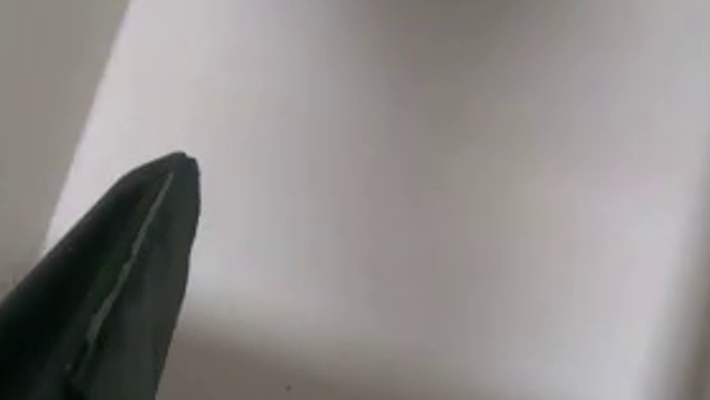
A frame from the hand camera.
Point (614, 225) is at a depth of 39.2 cm.
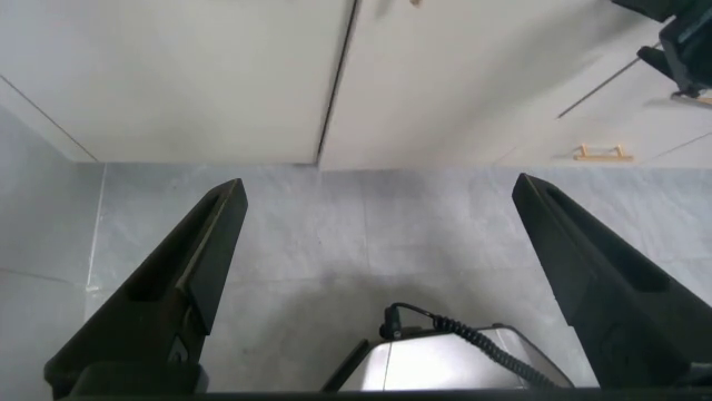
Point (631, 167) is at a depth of 104.5 cm.
